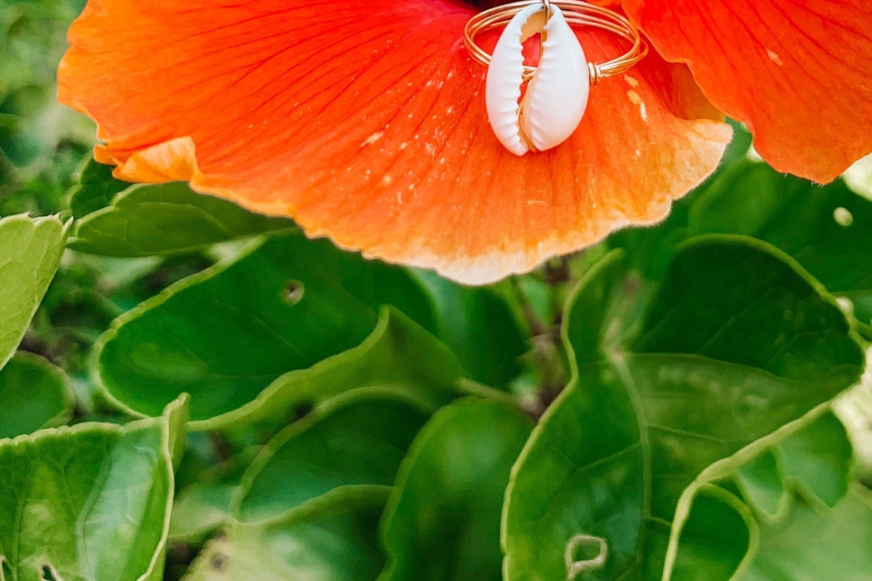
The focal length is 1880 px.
(1) How far does the green leaf at (653, 443) lie from the point of view of this shot? Answer in centimeters.
Solution: I'd estimate 25.2 cm.
(2) Of the white shell on ring at (543, 87) and pixel (757, 356), which sits deeper in the scene?
Solution: Looks like pixel (757, 356).
(3) Give me the range from the camera to the hibiscus petal at (362, 105). Answer in centimeters.
Solution: About 20.1 cm from the camera.
(4) Please tell me the depth of the gold wire ring at (574, 16) as seen from the camera. Answer in centimeters.
Solution: I'd estimate 21.5 cm.
(5) Which is nearest the camera out of pixel (148, 57) and pixel (165, 335)?
Solution: Pixel (148, 57) is closer.
(6) From the camera, how far is pixel (280, 66)? Answer in centimeters.
Solution: Estimated at 20.2 cm.
